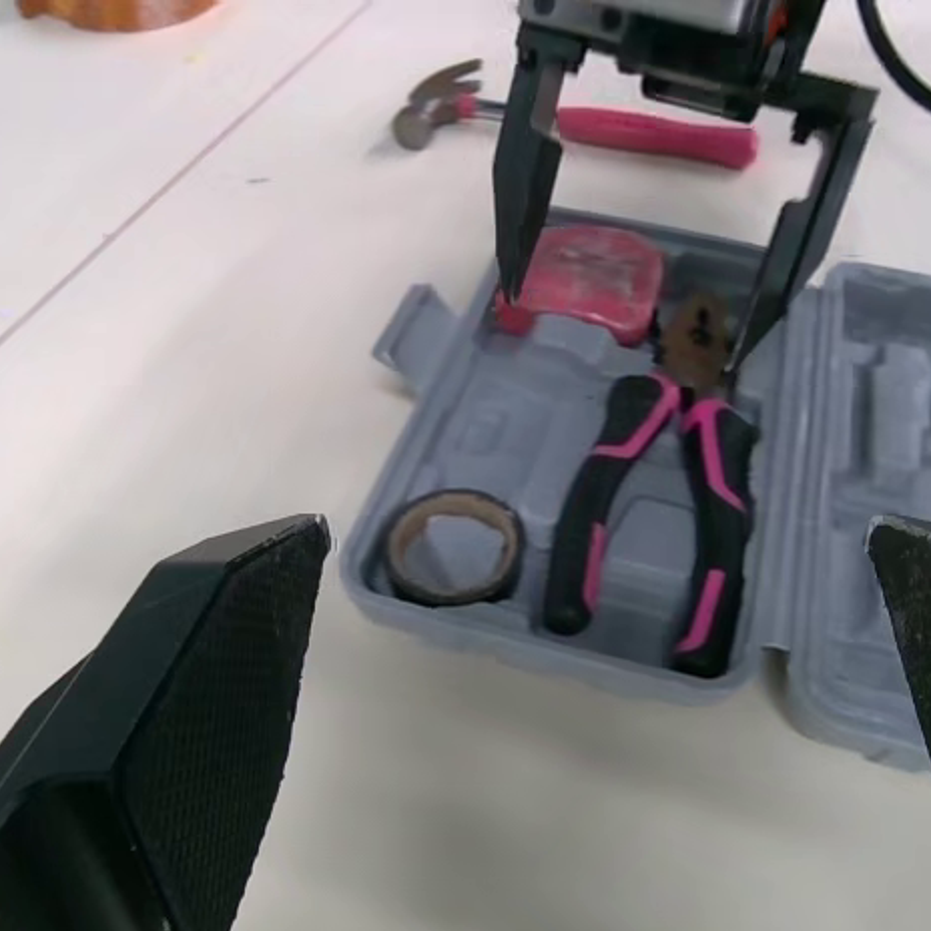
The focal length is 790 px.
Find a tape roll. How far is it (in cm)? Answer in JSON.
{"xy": [454, 502], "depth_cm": 24.9}
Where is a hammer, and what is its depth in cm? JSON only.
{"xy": [440, 101], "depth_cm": 40.5}
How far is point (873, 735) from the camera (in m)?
0.195
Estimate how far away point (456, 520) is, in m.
0.247
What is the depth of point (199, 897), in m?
0.066
